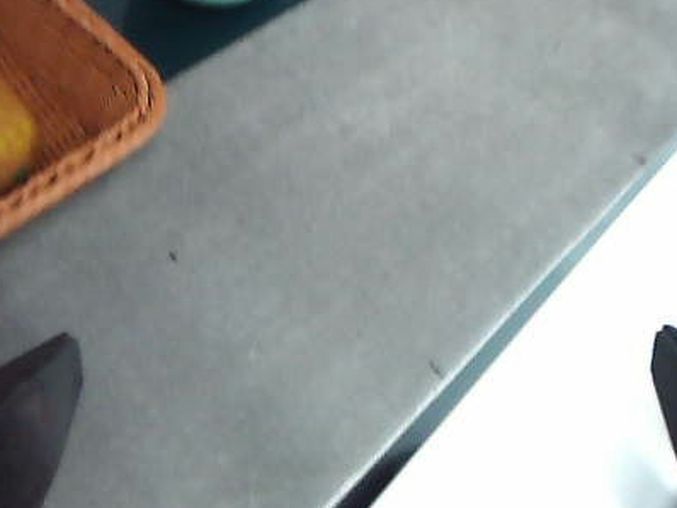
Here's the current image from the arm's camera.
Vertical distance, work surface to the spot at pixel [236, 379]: 0 mm
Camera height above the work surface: 403 mm
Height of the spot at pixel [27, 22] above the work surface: 40 mm
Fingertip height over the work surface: 286 mm
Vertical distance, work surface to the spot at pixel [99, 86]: 42 mm
